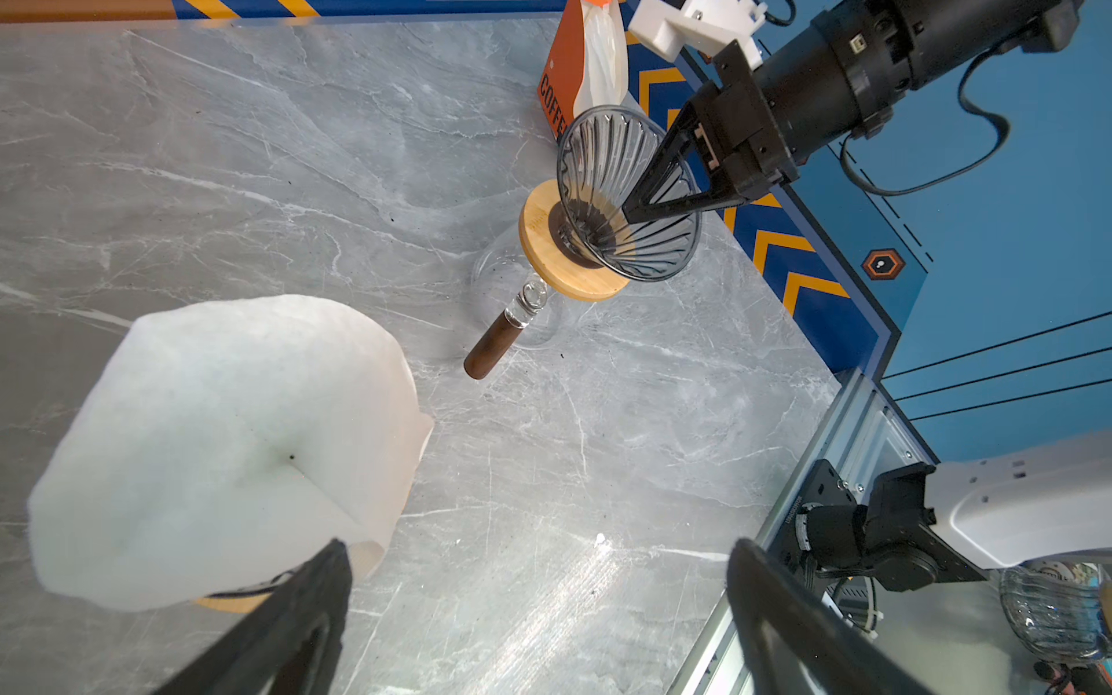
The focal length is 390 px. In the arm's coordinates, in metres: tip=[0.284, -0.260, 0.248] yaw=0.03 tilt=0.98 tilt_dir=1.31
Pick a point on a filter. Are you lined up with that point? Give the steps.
Filter: at (229, 445)
Going straight down, the gripper lands at: (410, 551)
Offset right in the image ≈ -0.099 m
Offset up in the image ≈ 0.042 m
Image right, in the arm's axes = (cos(yaw), sin(yaw)) = (cos(0.03), sin(0.03)) = (1.000, 0.030)
Image up, in the arm's axes = (-sin(yaw), cos(yaw)) = (-0.030, 1.000)
Move = offset right × image right + offset up × image up = -0.099 × (1.000, 0.030) + 0.042 × (-0.030, 1.000) = (-0.100, 0.039) m
Target = tip + move = (0.284, -0.260) + (-0.100, 0.039) = (0.184, -0.221) m
Distance to move = √((-0.100)² + 0.039²) = 0.107 m
Lined up (within 0.02 m)? 0.107 ≥ 0.02, so no
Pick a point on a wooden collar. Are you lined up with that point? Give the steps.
Wooden collar: at (568, 265)
Going straight down, the gripper lands at: (410, 551)
Offset right in the image ≈ 0.069 m
Offset up in the image ≈ 0.172 m
Image right, in the arm's axes = (cos(yaw), sin(yaw)) = (cos(0.03), sin(0.03)) = (1.000, 0.030)
Image up, in the arm's axes = (-sin(yaw), cos(yaw)) = (-0.030, 1.000)
Move = offset right × image right + offset up × image up = 0.069 × (1.000, 0.030) + 0.172 × (-0.030, 1.000) = (0.064, 0.174) m
Target = tip + move = (0.284, -0.260) + (0.064, 0.174) = (0.348, -0.086) m
Distance to move = √(0.064² + 0.174²) = 0.185 m
Lined up (within 0.02 m)? 0.185 ≥ 0.02, so no
